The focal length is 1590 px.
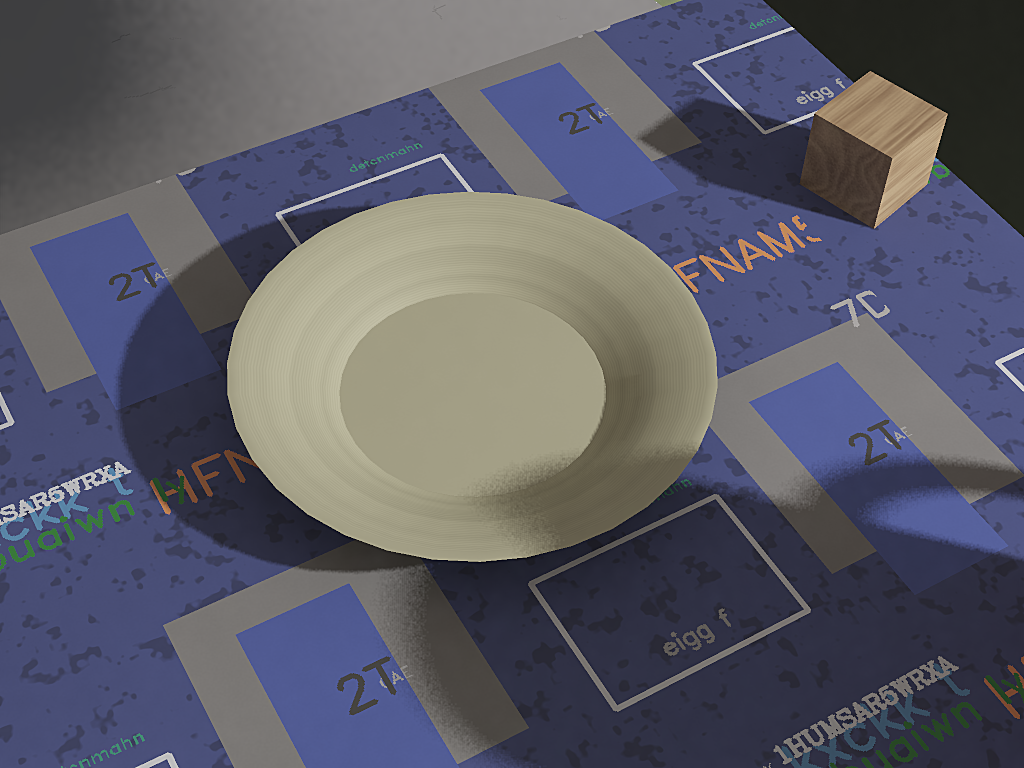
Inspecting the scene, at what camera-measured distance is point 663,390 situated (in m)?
0.462

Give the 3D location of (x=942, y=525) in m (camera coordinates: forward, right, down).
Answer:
(0.448, 0.121, 0.040)

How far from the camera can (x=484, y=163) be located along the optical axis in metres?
0.543

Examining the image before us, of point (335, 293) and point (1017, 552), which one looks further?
point (335, 293)

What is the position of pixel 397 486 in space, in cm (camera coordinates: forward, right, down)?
(44.5, -3.2, 2.9)

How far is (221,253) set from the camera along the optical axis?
51.2 cm

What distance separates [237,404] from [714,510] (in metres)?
0.138

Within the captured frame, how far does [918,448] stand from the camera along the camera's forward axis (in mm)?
466

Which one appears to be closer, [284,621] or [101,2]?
[284,621]

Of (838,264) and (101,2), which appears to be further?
(101,2)

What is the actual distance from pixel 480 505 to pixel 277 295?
0.094 meters

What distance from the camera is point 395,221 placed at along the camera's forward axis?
0.500 meters

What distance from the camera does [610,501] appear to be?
0.432 meters

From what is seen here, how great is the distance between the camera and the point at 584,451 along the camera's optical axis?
1.500ft

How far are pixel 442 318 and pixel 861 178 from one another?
145 mm

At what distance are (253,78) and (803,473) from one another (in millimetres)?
249

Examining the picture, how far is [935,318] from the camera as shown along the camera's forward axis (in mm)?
500
